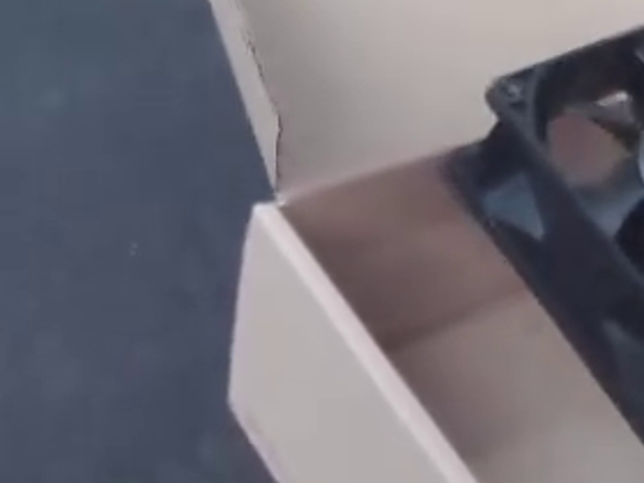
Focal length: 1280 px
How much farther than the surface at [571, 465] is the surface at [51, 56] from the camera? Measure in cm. about 9.9 centimetres
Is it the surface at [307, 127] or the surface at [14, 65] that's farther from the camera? the surface at [14, 65]
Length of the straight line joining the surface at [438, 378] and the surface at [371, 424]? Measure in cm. about 11.1 centimetres
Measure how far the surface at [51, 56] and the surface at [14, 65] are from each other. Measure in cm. about 1.6 centimetres
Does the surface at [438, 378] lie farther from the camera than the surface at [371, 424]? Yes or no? yes
